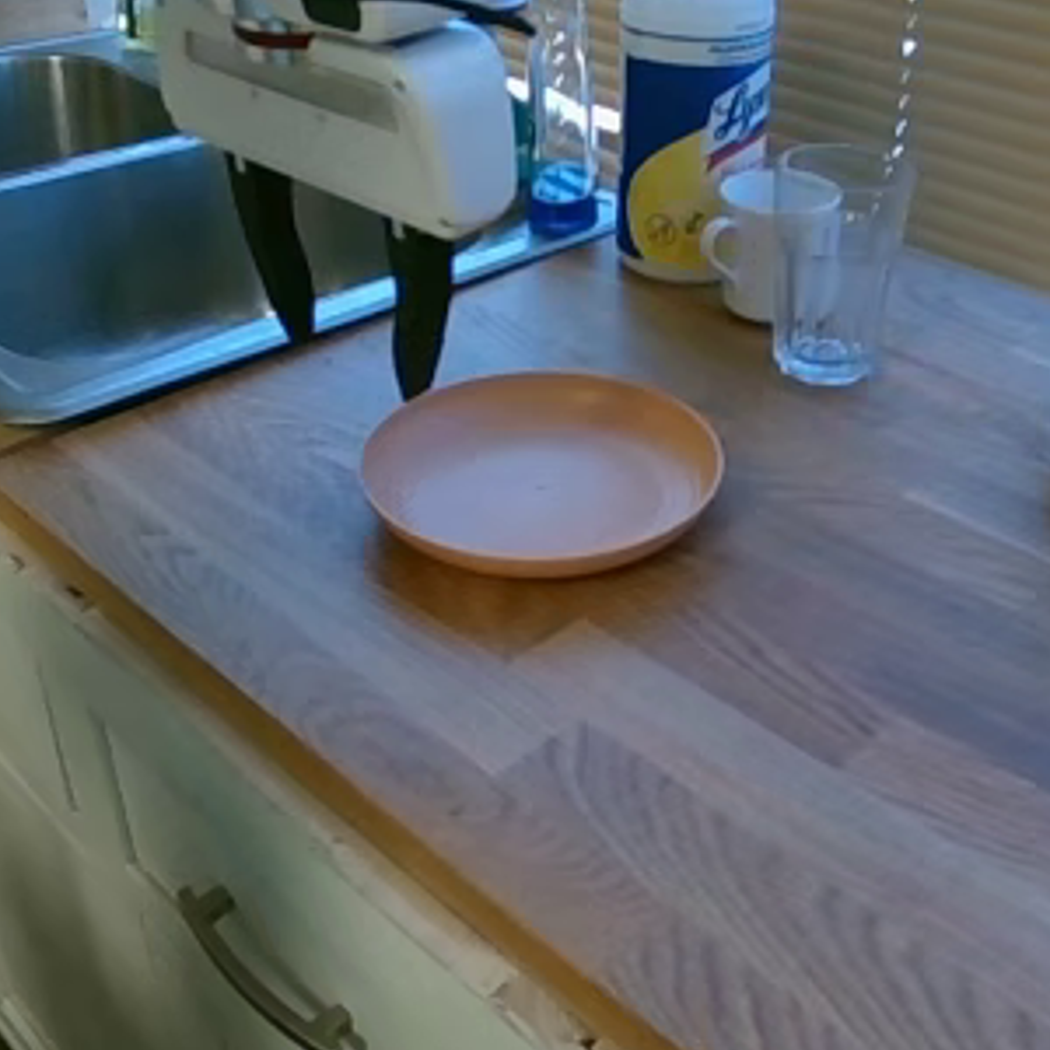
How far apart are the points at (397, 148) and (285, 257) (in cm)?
13.7
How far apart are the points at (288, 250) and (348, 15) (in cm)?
17.5
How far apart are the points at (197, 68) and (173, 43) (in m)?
0.02
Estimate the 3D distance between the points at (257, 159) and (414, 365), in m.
0.12
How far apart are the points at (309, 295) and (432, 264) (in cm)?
11.0
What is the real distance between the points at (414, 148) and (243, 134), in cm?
11.5
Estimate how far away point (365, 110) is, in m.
0.55
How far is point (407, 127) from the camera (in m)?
0.53
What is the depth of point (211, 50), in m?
0.60
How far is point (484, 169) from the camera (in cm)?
53.9
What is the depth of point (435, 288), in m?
0.61
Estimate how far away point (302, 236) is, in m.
0.66
